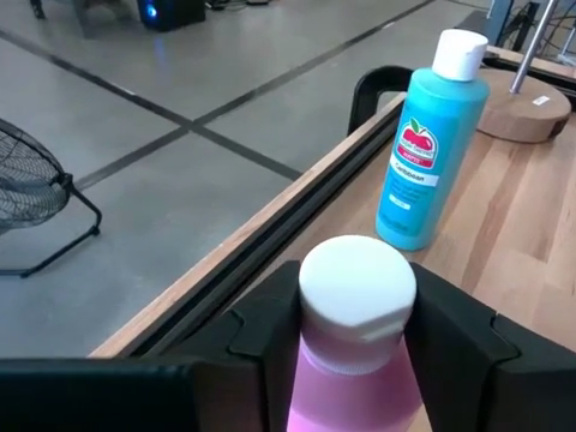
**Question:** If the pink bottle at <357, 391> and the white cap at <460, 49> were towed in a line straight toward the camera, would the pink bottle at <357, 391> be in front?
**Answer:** yes

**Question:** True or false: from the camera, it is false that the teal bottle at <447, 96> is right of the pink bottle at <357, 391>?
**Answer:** false

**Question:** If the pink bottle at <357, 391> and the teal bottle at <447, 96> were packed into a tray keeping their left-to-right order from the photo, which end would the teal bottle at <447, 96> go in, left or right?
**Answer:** right

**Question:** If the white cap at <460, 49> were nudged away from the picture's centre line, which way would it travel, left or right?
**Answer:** right

